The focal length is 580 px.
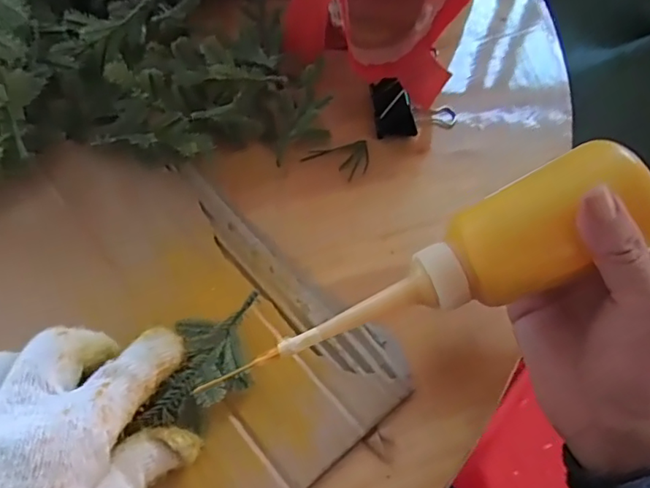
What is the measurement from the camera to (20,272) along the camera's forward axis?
31.3cm

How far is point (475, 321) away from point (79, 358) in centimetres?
20.5

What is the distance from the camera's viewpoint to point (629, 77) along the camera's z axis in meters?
0.975

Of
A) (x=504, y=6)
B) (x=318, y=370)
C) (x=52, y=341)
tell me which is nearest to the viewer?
(x=52, y=341)

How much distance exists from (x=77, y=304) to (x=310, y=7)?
229 mm

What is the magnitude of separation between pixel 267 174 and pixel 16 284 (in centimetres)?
16.0

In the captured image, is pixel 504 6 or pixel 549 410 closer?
pixel 549 410

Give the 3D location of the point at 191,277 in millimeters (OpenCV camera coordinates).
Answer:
(-75, 19, 324)

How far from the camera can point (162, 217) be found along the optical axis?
34.1 centimetres

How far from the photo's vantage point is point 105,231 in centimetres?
33.3

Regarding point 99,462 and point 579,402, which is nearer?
point 99,462

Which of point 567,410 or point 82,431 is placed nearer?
point 82,431

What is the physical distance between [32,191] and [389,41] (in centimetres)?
28.4

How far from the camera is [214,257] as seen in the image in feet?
1.085

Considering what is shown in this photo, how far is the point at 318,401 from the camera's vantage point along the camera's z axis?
0.291 meters

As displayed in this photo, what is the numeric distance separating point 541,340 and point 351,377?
9.6 cm

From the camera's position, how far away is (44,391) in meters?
0.231

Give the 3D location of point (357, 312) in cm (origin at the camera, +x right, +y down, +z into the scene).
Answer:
(1.4, 3.0, 25.5)

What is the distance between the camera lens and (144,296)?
1.035ft

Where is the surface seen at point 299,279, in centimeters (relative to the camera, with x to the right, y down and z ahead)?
(-1.4, 2.0, 33.2)

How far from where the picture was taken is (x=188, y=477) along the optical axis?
10.49 inches

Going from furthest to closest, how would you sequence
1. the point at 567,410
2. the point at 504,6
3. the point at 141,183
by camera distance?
the point at 504,6, the point at 141,183, the point at 567,410

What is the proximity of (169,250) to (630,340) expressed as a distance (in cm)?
23.7
